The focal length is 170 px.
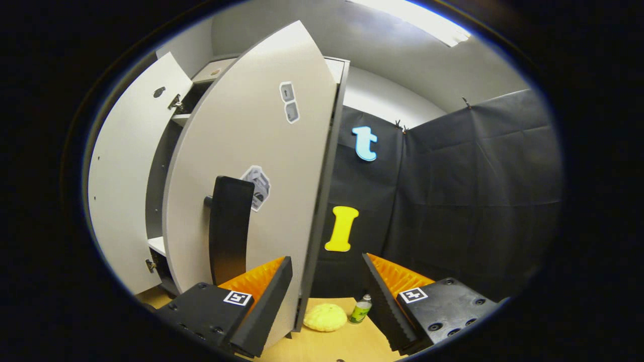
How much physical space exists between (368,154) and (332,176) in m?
0.330

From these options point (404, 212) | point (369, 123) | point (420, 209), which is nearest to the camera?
point (420, 209)

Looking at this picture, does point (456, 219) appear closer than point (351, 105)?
Yes

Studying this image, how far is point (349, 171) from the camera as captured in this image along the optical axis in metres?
1.060

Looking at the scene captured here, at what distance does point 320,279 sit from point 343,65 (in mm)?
1309

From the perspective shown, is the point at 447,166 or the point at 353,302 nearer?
the point at 353,302

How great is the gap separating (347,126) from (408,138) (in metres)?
0.527

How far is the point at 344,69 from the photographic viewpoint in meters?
0.368

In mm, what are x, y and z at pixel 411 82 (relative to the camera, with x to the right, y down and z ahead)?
(1281, -1691, 1571)

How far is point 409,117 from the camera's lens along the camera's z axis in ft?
5.093

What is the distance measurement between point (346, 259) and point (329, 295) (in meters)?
0.369

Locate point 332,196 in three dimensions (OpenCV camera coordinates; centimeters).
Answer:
(6.5, 8.1, 101.8)

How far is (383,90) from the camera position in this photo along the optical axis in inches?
60.76

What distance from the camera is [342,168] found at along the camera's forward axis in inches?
41.37

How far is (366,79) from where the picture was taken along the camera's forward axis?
1.516 m

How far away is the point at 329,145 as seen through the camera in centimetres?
31.6

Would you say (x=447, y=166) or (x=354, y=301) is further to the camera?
(x=447, y=166)

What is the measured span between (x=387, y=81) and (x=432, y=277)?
95.33 inches

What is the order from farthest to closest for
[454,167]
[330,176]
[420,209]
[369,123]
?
[369,123] → [420,209] → [454,167] → [330,176]

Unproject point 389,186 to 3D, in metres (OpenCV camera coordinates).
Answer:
(0.496, 0.013, 1.112)

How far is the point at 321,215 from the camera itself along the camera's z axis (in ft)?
0.986

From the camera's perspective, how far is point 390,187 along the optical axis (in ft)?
3.653

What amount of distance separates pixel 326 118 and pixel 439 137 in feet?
3.002
